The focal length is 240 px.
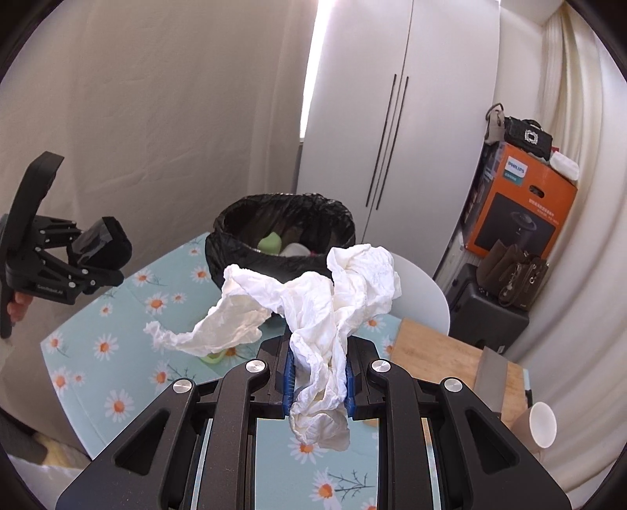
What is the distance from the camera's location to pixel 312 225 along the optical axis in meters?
0.515

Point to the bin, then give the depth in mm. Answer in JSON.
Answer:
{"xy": [280, 235], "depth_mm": 542}

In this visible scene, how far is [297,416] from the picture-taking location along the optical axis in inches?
3.19

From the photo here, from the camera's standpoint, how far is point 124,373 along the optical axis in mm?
286

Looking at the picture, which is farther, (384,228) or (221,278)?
(384,228)

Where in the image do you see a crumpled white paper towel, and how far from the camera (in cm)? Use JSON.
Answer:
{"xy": [325, 297], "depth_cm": 10.0}

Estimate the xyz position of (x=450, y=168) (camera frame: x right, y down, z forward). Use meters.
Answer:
(0.715, -0.478, 1.044)

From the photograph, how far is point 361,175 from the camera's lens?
129.6 cm

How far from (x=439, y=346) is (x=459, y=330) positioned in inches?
23.80

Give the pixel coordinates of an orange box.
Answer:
[517,200]

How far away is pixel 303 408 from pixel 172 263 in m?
0.586

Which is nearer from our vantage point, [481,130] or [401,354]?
[401,354]

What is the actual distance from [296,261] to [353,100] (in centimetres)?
119.7

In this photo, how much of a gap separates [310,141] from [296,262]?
1238 millimetres

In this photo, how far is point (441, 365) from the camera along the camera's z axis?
0.387 metres

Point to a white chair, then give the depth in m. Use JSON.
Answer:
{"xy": [421, 297], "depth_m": 0.534}

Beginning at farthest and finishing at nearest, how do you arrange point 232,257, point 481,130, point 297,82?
point 297,82 → point 481,130 → point 232,257

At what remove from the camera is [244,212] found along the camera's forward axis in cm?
47.1

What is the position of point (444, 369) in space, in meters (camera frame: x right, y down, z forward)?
(0.252, 0.208, 0.378)

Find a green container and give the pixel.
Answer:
(213,357)

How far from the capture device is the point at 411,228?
1297 mm

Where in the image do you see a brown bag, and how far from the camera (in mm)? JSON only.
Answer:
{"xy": [517, 274], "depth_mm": 679}

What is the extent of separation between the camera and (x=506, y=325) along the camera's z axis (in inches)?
29.51
